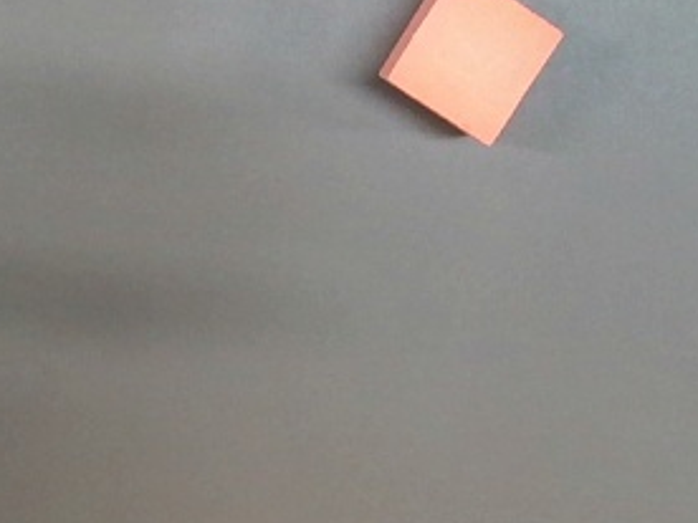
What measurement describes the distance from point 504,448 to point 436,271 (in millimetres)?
116

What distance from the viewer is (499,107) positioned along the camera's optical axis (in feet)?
1.55

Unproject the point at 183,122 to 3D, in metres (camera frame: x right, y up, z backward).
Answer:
(-0.090, 0.074, -0.529)

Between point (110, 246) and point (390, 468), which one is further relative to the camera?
point (390, 468)

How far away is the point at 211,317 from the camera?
553 millimetres

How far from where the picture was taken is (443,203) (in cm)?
54.5

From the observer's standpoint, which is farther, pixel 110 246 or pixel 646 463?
pixel 646 463

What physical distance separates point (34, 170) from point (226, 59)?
0.400ft

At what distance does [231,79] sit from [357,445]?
0.22 meters

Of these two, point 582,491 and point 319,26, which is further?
point 582,491

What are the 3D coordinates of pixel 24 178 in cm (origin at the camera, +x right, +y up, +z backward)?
(-17.9, 4.6, -53.2)

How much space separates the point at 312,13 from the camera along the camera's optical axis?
0.52 metres

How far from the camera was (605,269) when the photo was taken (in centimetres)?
55.7

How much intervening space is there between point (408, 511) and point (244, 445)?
107 millimetres

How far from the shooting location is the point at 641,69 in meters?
0.53

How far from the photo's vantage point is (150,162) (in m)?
0.53

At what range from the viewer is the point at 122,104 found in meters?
0.53

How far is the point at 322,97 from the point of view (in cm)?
53.0

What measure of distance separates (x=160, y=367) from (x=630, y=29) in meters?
0.31

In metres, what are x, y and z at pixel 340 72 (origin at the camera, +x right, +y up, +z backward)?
(-0.006, 0.099, -0.527)

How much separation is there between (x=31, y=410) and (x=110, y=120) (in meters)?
0.18
